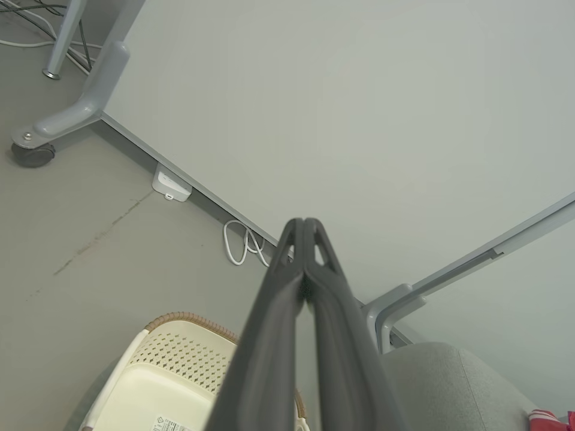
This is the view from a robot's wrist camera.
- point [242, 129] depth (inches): 26.5
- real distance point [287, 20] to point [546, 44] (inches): 19.7
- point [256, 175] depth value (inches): 28.9
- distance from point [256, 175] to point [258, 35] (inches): 12.0
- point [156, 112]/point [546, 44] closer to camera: point [546, 44]
